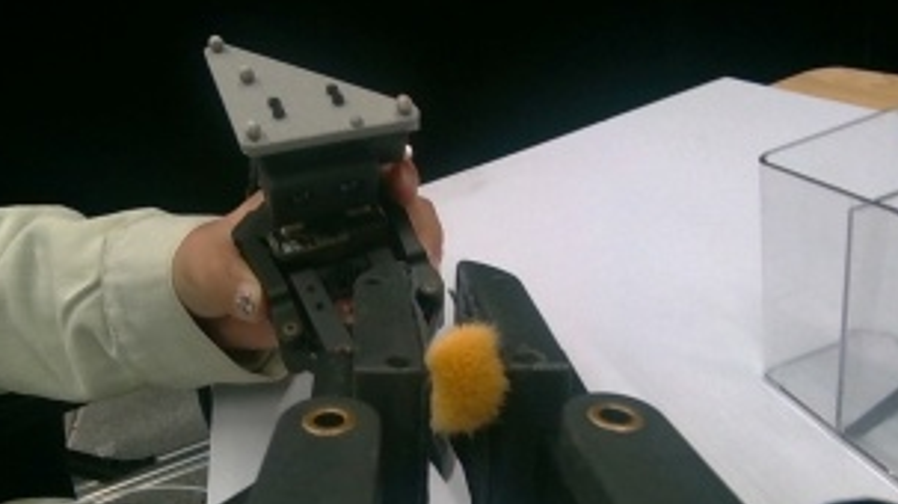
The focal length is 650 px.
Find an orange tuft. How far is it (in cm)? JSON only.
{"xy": [466, 375], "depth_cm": 7.6}
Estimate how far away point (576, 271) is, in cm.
38.6
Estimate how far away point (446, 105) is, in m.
0.89
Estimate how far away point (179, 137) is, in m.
0.86
